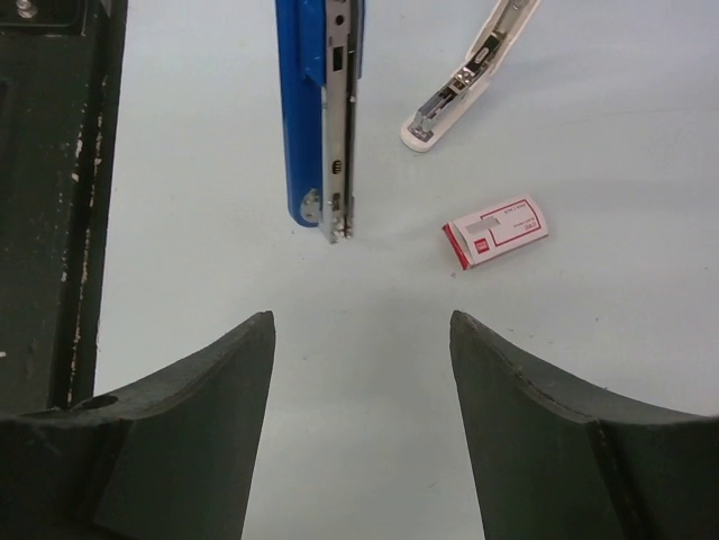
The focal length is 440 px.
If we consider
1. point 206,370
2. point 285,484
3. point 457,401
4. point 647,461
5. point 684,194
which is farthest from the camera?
point 684,194

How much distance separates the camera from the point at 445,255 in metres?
0.333

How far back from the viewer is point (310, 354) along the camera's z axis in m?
0.296

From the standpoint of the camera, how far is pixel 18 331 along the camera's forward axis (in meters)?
0.277

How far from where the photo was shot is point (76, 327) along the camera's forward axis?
0.287m

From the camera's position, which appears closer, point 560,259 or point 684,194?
point 560,259

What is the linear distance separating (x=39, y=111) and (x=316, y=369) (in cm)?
28.7

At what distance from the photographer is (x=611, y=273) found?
0.344 metres

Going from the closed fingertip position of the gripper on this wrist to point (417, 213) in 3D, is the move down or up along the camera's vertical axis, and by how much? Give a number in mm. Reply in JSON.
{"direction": "up", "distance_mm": 63}

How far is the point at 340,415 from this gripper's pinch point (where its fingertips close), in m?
0.155

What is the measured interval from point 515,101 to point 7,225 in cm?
41.0

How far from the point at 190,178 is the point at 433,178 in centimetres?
18.8

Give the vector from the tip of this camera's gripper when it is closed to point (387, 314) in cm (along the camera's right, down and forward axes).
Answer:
(1.7, 1.3, 16.2)

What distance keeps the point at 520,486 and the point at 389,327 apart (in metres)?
0.224

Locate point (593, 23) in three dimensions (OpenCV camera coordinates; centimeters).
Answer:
(23.1, -25.1, 43.8)

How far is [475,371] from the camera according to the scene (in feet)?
0.387

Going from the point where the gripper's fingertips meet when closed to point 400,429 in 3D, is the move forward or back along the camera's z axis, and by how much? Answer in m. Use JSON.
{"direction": "forward", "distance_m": 0.136}

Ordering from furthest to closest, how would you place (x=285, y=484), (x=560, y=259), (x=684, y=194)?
(x=684, y=194) → (x=560, y=259) → (x=285, y=484)

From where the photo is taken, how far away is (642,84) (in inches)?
16.49

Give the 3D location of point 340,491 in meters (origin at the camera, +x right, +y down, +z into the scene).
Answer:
(-0.015, 0.134, 0.268)

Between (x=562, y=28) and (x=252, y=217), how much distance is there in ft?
1.175

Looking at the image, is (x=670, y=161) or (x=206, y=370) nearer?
(x=206, y=370)

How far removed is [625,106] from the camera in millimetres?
406

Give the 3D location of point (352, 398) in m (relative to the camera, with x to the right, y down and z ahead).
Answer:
(-0.008, 0.083, 0.289)

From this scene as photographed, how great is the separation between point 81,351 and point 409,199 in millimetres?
252

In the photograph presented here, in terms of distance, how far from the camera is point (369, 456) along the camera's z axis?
0.911ft
